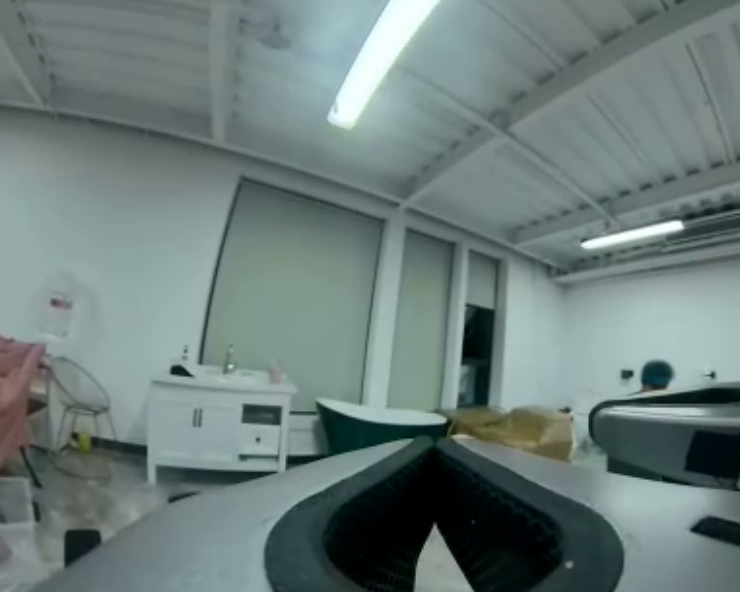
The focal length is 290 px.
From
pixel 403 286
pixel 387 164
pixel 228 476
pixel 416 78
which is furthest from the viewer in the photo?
pixel 403 286

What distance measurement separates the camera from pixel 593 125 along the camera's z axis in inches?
61.87

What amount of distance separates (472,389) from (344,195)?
288.9 centimetres

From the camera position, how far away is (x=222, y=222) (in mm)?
2520

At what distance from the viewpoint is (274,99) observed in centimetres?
203.2

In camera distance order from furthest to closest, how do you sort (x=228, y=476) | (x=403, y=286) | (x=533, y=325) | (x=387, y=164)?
1. (x=533, y=325)
2. (x=403, y=286)
3. (x=387, y=164)
4. (x=228, y=476)

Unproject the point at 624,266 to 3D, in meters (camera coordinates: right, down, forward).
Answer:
(3.314, -0.392, 2.972)

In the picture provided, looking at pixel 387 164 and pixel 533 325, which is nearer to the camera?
pixel 387 164

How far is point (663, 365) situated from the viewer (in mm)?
1168

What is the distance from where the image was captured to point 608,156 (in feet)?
5.92

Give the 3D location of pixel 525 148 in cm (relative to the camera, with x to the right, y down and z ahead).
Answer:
(110.0, -109.8, 181.1)

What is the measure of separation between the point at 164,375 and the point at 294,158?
2.05 metres

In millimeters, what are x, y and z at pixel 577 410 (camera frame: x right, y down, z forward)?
(2976, 1725, 3460)

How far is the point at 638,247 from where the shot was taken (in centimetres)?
288.7

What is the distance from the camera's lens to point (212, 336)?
247.8 cm

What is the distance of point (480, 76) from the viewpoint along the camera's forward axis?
59.47 inches

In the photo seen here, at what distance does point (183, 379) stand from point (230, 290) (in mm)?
955

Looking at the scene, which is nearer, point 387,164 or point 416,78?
point 416,78

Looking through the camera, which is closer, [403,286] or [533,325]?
[403,286]

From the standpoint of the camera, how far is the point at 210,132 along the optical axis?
2301 millimetres

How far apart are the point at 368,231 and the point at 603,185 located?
2.49 m

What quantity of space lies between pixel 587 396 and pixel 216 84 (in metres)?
5.36

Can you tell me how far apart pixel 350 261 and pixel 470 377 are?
217.6 centimetres
